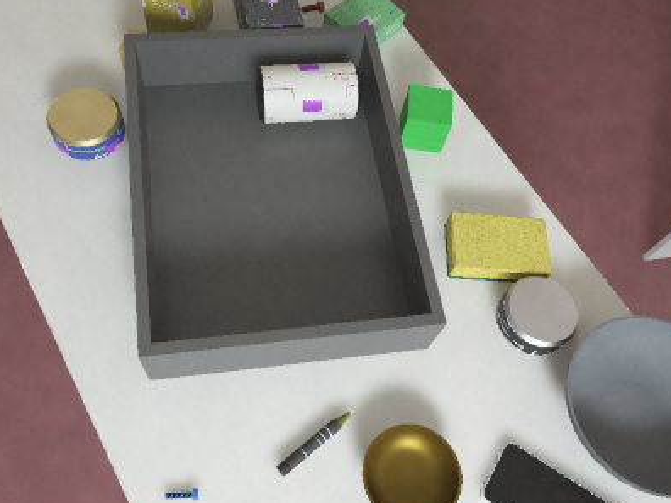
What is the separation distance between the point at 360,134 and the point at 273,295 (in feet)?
0.82

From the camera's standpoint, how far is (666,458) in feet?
2.15

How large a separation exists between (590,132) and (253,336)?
1.47 m

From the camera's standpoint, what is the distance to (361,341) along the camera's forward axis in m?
0.63

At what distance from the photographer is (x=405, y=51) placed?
89.7cm

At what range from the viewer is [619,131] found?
5.875 ft

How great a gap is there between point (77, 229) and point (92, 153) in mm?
95

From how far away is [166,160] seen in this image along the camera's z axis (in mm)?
762

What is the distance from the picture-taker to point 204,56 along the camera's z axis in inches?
30.96

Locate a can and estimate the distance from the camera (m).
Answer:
(307, 92), 0.762 m

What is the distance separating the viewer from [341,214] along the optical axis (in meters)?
0.76

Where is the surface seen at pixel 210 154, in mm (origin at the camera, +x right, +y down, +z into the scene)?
(-152, -116, 774)

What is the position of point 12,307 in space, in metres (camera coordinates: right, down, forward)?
(-0.702, 0.122, 1.338)

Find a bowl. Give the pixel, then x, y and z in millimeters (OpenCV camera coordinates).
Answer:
(656, 407), at (351, 171, 686)

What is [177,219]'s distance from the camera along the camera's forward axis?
72.5 cm

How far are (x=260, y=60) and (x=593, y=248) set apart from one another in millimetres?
1106
